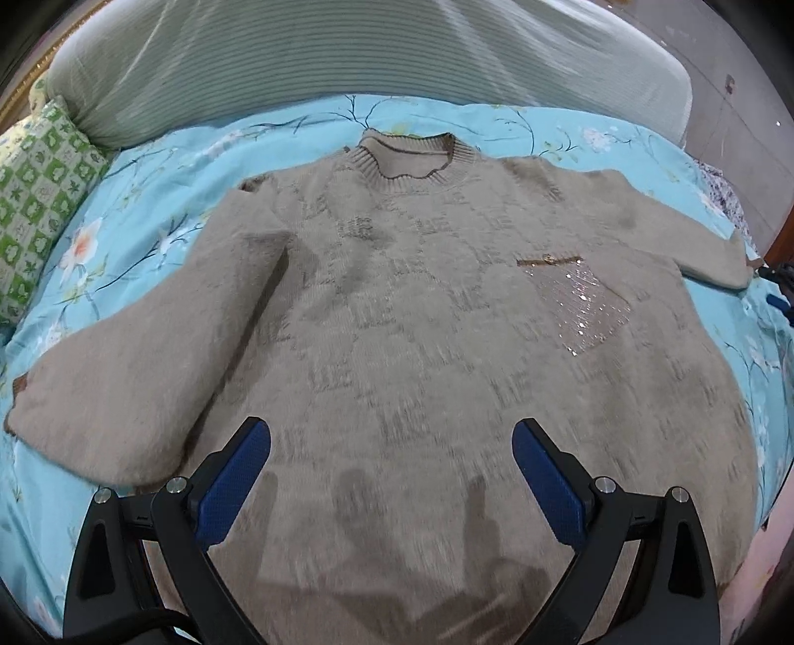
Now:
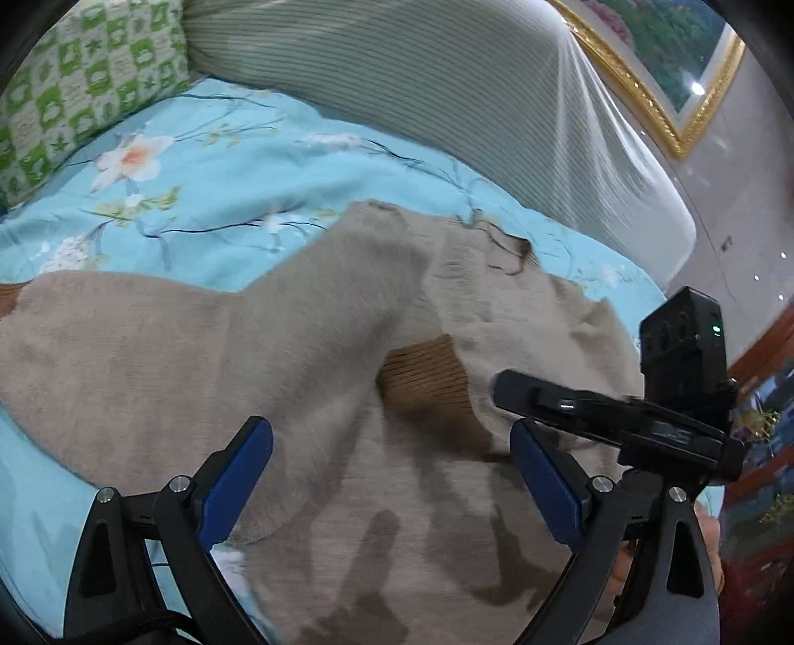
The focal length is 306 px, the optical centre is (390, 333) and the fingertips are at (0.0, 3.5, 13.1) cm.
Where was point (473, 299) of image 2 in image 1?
[339, 224]
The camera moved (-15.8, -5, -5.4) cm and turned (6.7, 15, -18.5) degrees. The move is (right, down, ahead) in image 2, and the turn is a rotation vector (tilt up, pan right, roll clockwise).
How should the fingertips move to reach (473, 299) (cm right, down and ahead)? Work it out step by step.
In image 1: (339, 224)
Lens distortion: small
Without the rotation = (339, 224) rotated by (-6.7, -15, 18.5) degrees = (290, 233)
Shift in x = 290 − 473 = -183 px
Pixels from centre = 290 − 390 = -100 px
Depth = (focal length × move right − pixels from centre × move ahead) ÷ shift = (306 × (-15.8) − (-100) × (-5.4)) ÷ (-183) = (-4834.8 − 540) ÷ (-183) = -5374.8 ÷ (-183) = 29.4 cm
Right of the camera ≈ 8.1 cm
Down from the camera ≈ -3.4 cm
Offset = (right, down, depth) − fingertips = (8.1, -3.4, 29.4) − (0.0, 3.5, 13.1) = (8.1, -6.9, 16.3) cm
Is that point where the fingertips would close? no
